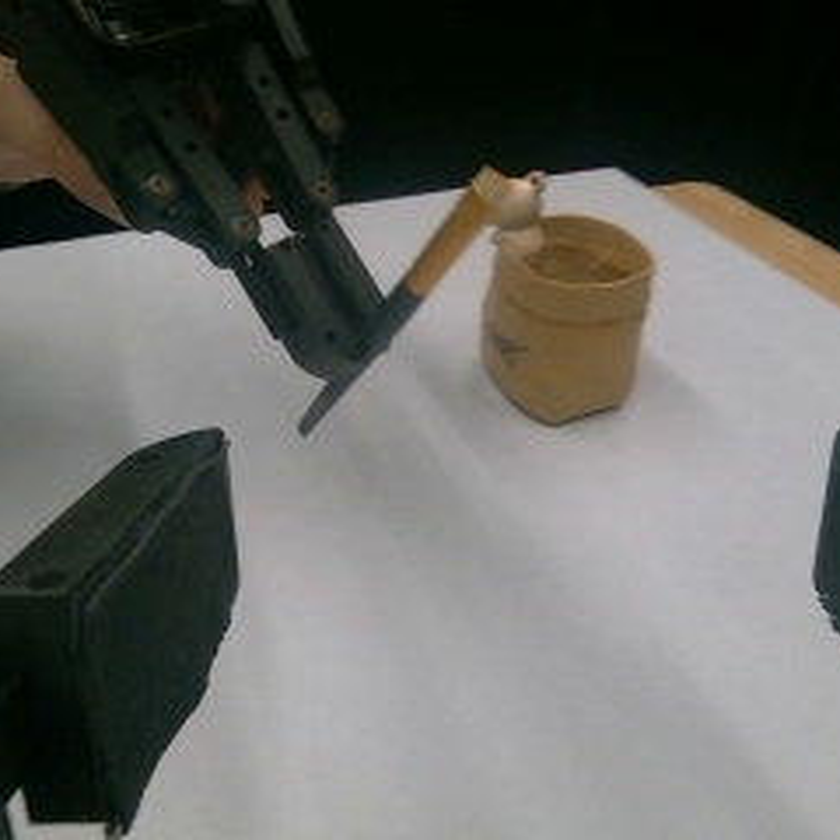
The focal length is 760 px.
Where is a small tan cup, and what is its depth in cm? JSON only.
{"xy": [568, 292], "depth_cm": 32.6}
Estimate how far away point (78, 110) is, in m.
0.186
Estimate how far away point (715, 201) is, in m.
0.661
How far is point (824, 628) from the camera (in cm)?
28.1
